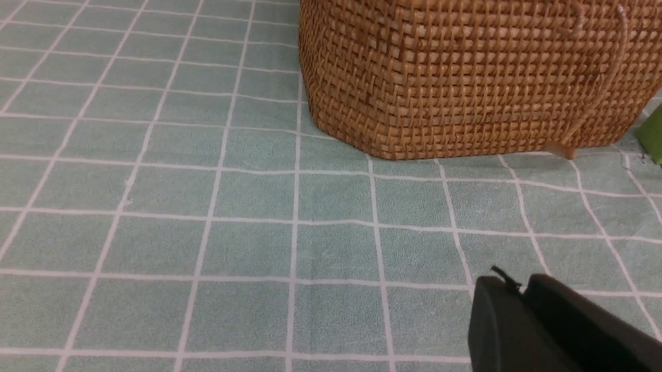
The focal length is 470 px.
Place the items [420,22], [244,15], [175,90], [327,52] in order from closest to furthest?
[420,22] → [327,52] → [175,90] → [244,15]

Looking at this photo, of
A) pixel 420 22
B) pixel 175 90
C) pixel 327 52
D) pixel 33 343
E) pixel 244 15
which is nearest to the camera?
pixel 33 343

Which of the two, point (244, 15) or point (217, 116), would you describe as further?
point (244, 15)

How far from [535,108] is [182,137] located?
232mm

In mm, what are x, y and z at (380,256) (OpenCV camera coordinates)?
(25, 35, 255)

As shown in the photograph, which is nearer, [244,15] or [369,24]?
[369,24]

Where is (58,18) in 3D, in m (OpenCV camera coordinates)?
(-0.228, -0.144, 0.388)

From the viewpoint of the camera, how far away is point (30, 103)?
0.307 m

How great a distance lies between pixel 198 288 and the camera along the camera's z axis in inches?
8.94

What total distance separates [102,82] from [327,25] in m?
0.168

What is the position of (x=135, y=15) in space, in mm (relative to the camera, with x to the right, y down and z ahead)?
(-172, -153, 407)

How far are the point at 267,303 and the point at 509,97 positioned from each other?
19.8 centimetres

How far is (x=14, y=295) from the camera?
0.695ft

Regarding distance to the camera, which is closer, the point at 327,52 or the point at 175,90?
the point at 327,52

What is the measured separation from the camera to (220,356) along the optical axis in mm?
204

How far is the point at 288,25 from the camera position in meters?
0.430

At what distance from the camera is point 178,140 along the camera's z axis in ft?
0.985

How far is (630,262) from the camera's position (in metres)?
0.276

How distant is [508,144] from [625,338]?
259mm

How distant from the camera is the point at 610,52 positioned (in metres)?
0.290

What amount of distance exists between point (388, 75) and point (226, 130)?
0.115 m

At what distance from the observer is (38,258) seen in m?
0.227

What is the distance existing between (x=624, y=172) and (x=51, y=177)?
0.375m
